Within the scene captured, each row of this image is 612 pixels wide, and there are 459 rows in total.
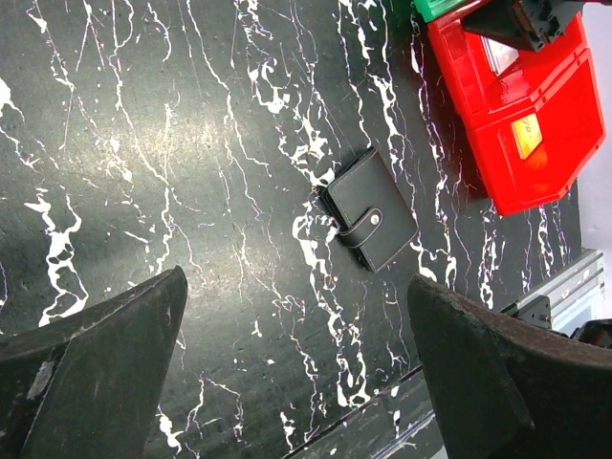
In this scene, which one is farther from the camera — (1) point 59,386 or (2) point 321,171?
(2) point 321,171

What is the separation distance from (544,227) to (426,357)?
1.819ft

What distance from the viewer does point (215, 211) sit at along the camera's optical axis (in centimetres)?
30.0

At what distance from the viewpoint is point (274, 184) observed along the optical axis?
32.6 centimetres

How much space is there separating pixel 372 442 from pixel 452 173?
1.055 ft

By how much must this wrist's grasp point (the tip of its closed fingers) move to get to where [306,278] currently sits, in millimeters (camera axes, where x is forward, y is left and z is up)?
(200, -9, -24)

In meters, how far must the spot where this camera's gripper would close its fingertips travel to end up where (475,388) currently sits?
0.076

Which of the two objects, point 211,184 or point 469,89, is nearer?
point 211,184

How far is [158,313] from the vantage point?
0.122 metres

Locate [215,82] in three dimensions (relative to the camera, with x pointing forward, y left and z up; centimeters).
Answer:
(29.3, 6.6, 11.7)

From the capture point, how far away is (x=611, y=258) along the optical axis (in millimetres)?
661

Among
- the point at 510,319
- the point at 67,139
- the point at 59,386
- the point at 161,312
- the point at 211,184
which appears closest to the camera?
the point at 59,386

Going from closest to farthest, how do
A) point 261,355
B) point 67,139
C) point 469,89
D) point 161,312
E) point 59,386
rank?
point 59,386, point 161,312, point 67,139, point 261,355, point 469,89

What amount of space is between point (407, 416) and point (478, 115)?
13.79 inches

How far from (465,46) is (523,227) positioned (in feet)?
0.940

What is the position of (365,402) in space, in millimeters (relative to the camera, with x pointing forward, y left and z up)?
(402, -72, -183)

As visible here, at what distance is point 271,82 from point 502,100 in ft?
0.834

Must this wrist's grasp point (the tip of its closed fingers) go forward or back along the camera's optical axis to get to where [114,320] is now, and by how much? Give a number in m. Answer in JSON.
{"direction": "back", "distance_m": 0.055}

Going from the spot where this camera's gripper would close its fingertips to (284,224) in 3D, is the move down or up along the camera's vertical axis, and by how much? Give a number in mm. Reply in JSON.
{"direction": "up", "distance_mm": 26}

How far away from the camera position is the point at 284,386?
34.5 centimetres

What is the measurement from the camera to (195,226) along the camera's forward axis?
0.293m

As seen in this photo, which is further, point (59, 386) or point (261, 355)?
point (261, 355)

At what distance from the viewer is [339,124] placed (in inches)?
14.05

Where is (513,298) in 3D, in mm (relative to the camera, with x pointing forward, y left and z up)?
(536, -310, -96)

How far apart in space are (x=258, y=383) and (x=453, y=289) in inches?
10.67

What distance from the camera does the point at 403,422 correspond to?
1.424ft

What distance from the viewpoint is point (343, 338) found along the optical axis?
0.377 m
